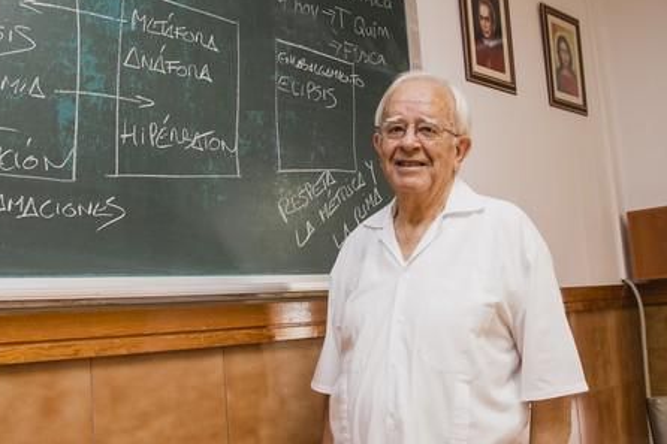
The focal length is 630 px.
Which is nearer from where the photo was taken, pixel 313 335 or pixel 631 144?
pixel 313 335

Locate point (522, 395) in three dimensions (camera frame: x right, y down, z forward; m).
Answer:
(0.39, 0.36, 1.28)

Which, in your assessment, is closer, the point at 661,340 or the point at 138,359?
the point at 138,359

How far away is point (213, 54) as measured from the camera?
1621mm

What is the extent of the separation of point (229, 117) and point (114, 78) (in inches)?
12.3

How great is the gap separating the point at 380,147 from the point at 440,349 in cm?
49

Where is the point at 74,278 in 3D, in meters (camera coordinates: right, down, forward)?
(-0.54, 0.12, 1.29)

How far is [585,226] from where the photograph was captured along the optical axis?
299cm

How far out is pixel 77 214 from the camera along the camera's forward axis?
1327 millimetres

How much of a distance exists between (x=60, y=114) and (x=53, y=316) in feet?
1.41

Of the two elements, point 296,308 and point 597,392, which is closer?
point 296,308

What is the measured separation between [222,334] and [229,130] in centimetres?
52

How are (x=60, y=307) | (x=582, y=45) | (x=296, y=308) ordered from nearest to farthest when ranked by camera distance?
(x=60, y=307) → (x=296, y=308) → (x=582, y=45)

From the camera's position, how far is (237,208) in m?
1.61

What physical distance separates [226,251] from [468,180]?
1182 mm

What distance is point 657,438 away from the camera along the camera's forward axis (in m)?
2.45

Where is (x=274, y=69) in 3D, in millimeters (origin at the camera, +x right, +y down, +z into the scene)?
(-165, -424, 1758)

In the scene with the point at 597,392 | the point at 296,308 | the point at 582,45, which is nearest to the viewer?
the point at 296,308

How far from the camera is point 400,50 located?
218cm

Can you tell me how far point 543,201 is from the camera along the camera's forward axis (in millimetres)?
2791

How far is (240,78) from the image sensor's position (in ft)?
5.48

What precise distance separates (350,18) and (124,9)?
2.57 feet

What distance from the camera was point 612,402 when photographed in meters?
2.80
